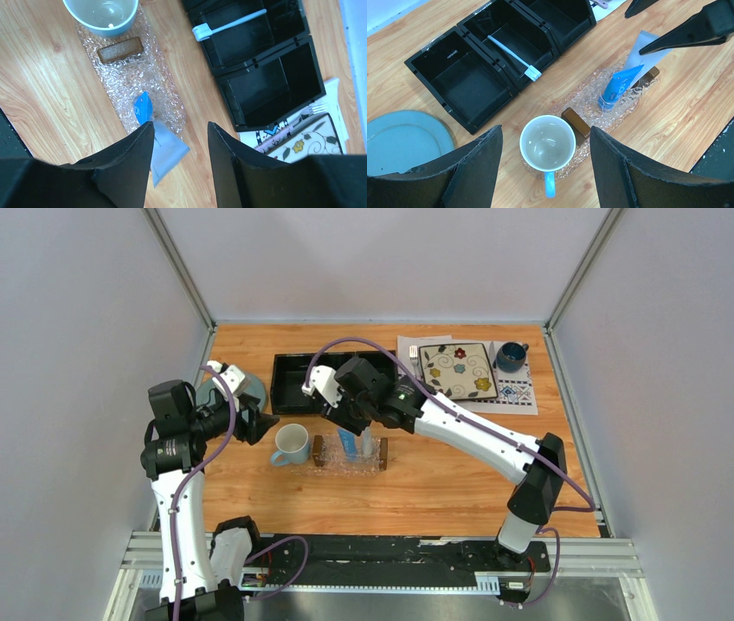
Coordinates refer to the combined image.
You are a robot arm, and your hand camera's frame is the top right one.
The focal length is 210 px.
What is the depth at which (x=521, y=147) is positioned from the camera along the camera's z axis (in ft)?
0.991

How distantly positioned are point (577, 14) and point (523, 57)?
162 mm

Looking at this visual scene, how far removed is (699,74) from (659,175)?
50.9 cm

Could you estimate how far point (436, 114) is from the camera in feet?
1.409

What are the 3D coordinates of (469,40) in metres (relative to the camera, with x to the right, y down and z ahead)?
(-0.156, -0.123, 0.401)

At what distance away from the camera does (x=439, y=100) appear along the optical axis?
1.166ft

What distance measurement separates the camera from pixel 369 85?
0.451 m

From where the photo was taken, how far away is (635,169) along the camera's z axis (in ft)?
0.258

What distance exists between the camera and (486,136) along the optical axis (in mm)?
117

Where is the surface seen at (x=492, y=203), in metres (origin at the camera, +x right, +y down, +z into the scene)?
(-0.105, 0.180, 0.373)

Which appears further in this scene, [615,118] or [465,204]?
[615,118]

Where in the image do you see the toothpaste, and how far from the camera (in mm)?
(622, 82), 303 mm

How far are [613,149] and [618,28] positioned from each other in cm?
48.4

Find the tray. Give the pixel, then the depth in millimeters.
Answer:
(591, 104), 442 millimeters

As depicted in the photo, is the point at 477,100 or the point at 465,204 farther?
the point at 477,100

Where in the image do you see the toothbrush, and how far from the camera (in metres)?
(532, 73), 0.402 metres

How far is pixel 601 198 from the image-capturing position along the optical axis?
0.392 ft

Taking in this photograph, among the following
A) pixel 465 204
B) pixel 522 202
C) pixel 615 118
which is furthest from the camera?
pixel 615 118

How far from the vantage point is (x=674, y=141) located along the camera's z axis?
0.419m

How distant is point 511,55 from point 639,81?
25.8 centimetres
